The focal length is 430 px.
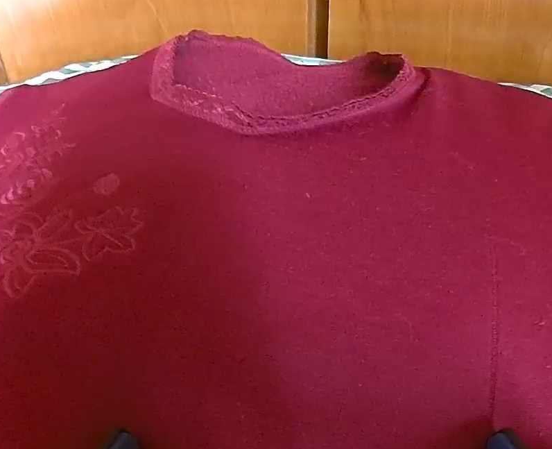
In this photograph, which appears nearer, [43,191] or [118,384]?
[118,384]

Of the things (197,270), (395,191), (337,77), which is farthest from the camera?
(337,77)

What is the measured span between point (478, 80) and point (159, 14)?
304mm

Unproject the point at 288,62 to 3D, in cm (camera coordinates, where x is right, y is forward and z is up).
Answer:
(0.7, 27.2, 10.9)

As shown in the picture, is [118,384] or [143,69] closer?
[118,384]

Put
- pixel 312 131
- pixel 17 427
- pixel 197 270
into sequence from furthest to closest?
pixel 312 131, pixel 197 270, pixel 17 427

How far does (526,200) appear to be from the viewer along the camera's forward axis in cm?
15.2

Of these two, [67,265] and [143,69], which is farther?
[143,69]

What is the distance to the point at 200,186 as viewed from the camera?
0.165m

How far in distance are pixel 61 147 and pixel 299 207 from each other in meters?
0.133

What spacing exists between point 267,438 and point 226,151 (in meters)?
0.123

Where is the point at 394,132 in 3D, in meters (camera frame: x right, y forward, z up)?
(0.054, 0.190, 0.044)

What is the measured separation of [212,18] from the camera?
1.242 feet

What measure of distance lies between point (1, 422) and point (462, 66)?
1.358ft

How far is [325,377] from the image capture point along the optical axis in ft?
0.343

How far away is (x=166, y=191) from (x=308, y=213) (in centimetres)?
5.6

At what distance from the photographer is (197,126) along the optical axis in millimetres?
200

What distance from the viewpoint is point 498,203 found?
0.497ft

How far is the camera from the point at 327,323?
11.7 centimetres

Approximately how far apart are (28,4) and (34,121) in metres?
0.281

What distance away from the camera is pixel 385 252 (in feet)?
0.444

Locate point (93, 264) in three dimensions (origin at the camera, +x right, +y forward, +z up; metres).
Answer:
(-0.063, 0.138, -0.011)

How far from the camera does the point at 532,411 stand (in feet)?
0.305
